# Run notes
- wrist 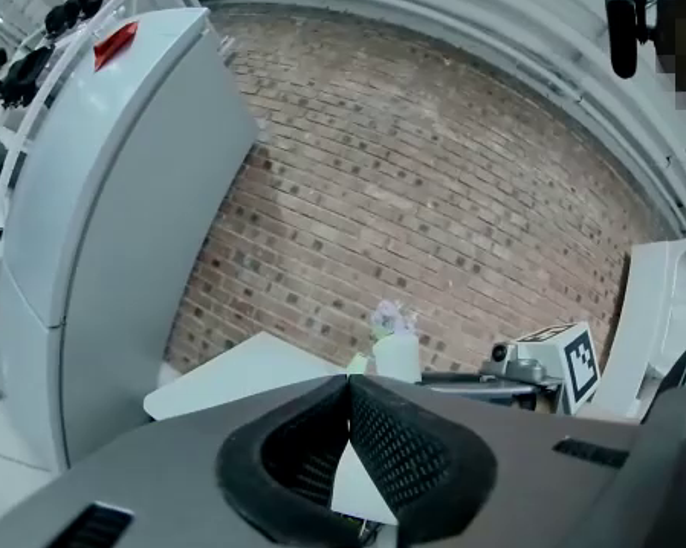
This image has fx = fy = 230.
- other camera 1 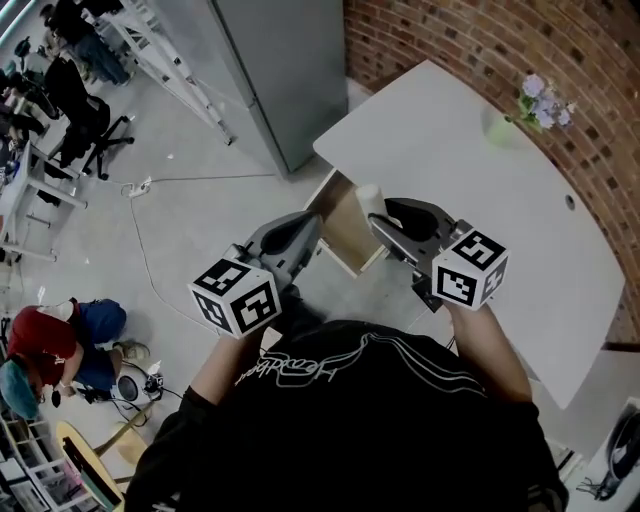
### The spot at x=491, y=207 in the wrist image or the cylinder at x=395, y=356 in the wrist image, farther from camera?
spot at x=491, y=207 in the wrist image

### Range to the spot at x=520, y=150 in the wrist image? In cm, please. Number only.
93.6

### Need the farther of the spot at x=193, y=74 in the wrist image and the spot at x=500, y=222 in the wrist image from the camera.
spot at x=500, y=222 in the wrist image

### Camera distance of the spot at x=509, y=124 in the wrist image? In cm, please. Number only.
93.9

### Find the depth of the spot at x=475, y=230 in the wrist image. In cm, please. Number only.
93.5

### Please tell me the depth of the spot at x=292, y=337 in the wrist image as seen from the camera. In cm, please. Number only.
93.8

